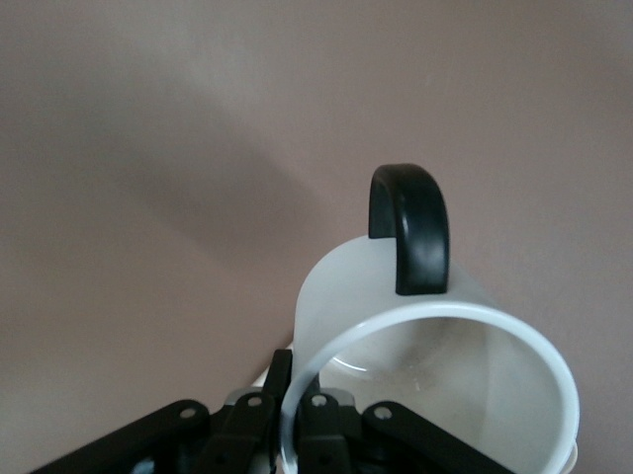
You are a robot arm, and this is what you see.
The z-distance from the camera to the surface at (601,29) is 35.3cm.
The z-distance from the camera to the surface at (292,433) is 12.1cm.
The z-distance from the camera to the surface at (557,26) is 35.5cm.
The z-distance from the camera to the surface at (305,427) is 10.4cm.
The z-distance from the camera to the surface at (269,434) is 10.9cm.
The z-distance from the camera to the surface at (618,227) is 37.6cm.
